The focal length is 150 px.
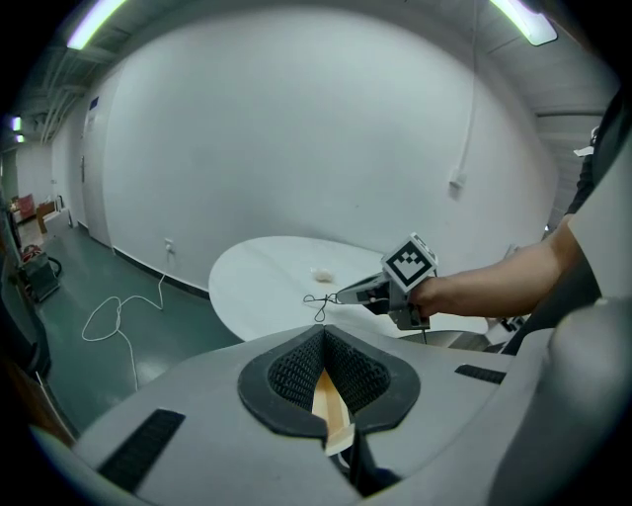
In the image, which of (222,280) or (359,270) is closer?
(222,280)

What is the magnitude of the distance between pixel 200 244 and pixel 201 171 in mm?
469

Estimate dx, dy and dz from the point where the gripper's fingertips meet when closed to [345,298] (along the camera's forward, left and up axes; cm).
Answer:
(18.3, -4.5, -4.2)

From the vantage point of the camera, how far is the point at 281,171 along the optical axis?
2.223ft

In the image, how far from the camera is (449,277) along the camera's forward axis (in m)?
0.21

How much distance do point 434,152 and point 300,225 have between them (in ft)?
2.76

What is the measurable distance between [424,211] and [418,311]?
742mm

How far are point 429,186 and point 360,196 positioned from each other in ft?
1.32

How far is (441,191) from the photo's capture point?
0.68m

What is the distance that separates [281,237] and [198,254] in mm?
710

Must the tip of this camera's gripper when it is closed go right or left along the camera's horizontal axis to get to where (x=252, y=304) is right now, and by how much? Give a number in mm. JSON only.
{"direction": "left", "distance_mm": 156}

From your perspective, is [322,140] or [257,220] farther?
[257,220]

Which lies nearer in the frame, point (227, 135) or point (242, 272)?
point (242, 272)

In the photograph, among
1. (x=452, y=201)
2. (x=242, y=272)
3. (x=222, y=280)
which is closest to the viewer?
(x=222, y=280)

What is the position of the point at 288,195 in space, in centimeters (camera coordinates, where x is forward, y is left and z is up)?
(72.6, 15.4, 29.0)

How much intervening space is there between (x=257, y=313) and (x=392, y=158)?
0.85 meters

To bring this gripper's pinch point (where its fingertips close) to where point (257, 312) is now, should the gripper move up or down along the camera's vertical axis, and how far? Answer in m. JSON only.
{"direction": "down", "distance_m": 0.077}

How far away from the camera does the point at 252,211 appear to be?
76.2cm

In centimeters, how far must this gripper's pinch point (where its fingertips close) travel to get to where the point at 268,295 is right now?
27.6

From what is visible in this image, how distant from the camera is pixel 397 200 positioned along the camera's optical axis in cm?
71.8

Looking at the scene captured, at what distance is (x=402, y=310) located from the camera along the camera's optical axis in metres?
0.23

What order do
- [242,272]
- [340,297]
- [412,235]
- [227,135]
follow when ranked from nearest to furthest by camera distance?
1. [412,235]
2. [340,297]
3. [242,272]
4. [227,135]

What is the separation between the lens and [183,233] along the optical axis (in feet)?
2.69

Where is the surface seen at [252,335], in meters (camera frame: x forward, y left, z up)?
(0.243, 0.124, -0.156)

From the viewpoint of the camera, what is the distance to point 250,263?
1.421ft

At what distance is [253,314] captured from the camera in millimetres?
285

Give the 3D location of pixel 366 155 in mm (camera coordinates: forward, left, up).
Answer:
(636, -233, 470)
